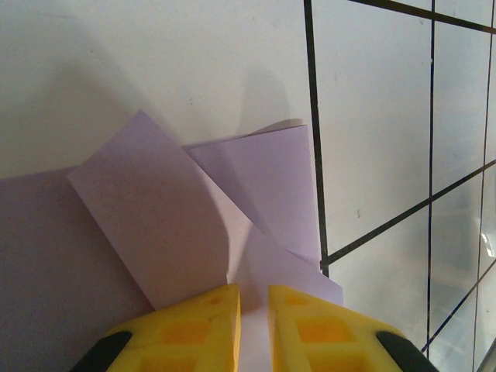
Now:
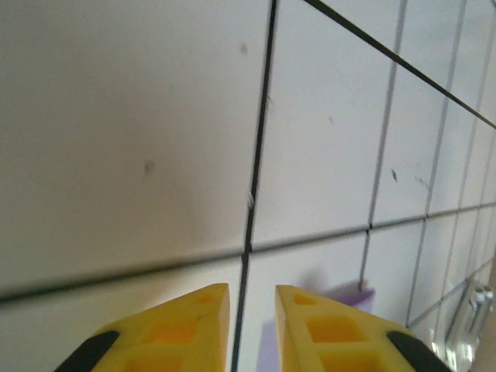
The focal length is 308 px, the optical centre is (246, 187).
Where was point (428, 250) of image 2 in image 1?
[448, 79]
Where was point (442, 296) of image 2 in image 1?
[485, 162]
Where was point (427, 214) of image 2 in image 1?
[435, 11]
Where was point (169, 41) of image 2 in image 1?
out of view
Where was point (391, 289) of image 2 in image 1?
[390, 124]
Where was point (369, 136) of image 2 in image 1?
out of view
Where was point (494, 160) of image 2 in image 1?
out of view
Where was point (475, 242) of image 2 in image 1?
out of view
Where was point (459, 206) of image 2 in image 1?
[494, 23]
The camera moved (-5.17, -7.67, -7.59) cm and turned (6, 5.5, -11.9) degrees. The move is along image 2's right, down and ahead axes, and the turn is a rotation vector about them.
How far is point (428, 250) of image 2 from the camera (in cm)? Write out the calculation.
In image 1: (448, 79)
Lens distortion: small
Corrected for the turn = (448, 79) rotated by (-6, -5.5, 11.9) degrees = (417, 156)
Shift in y = 156 - 250 = -94 px
Pixels from centre = 156 - 187 = -31 px
Depth = (focal length * move down - pixels from centre * move ahead) / shift = (308 * (-7.67) - (-31) * (-7.59)) / (-94) = (-2362.36 - 235.29) / (-94) = -2597.65 / (-94) = 27.6 cm
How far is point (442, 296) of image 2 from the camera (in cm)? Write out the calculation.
In image 1: (485, 162)
Lens distortion: small
Corrected for the turn = (485, 162) rotated by (-6, -5.5, 11.9) degrees = (439, 239)
Shift in y = 239 - 296 = -57 px
Pixels from centre = 239 - 187 = 52 px
Depth = (focal length * move down - pixels from centre * move ahead) / shift = (308 * (-7.67) - 52 * (-7.59)) / (-57) = (-2362.36 - (-394.68)) / (-57) = -1967.68 / (-57) = 34.5 cm
